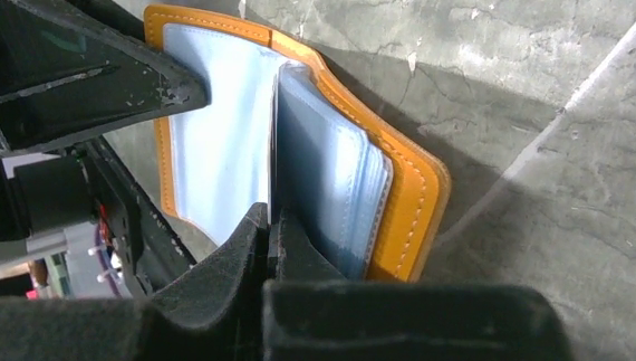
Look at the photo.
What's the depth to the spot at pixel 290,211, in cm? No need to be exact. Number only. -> 14
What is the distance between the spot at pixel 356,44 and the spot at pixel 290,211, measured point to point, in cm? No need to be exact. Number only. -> 5
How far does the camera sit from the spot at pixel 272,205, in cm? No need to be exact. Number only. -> 15
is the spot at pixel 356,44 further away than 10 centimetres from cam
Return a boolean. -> True
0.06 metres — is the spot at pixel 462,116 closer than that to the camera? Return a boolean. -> False
